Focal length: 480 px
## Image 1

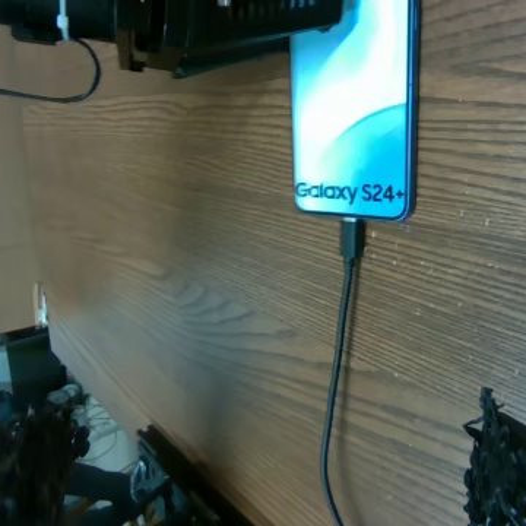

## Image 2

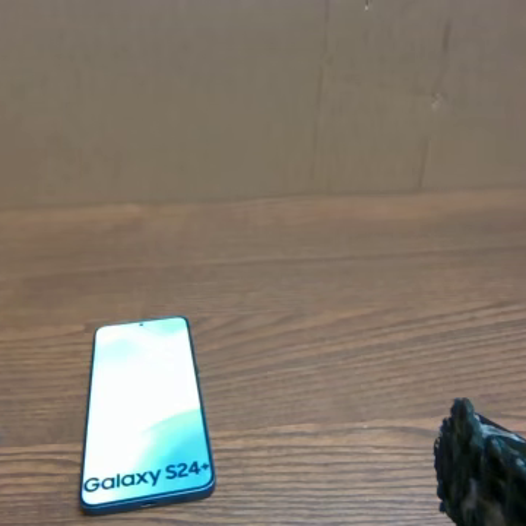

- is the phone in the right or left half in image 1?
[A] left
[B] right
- B
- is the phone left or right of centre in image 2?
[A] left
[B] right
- A
